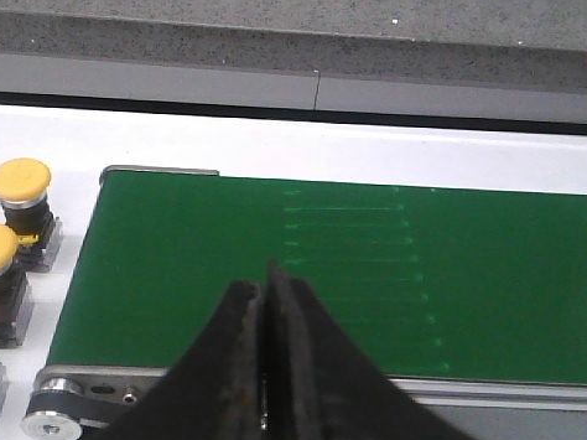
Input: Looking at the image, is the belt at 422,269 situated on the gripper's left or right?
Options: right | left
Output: right
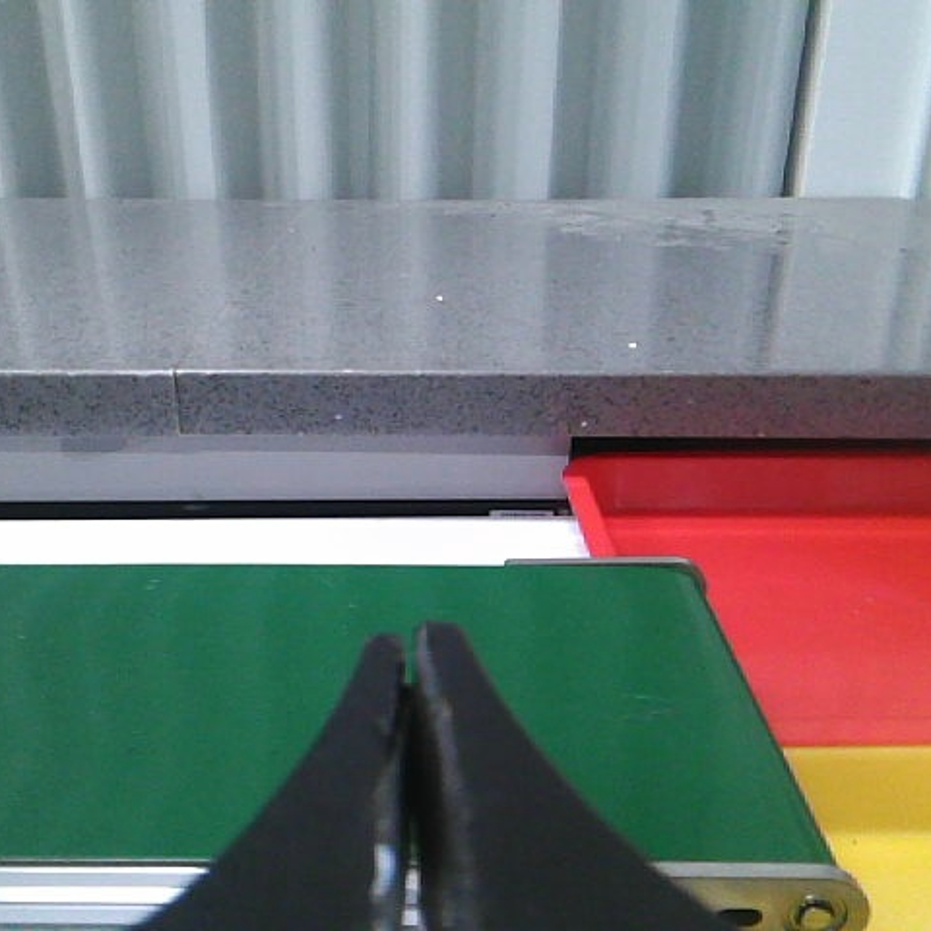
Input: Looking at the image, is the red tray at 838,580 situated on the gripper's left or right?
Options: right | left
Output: right
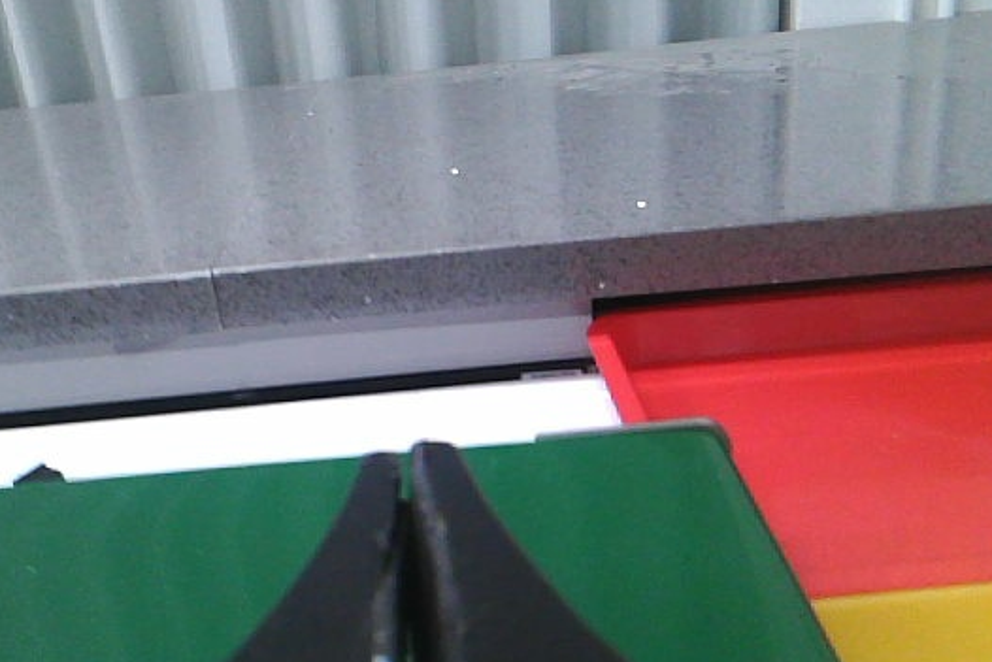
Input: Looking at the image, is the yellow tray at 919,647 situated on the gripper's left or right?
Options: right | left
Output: right
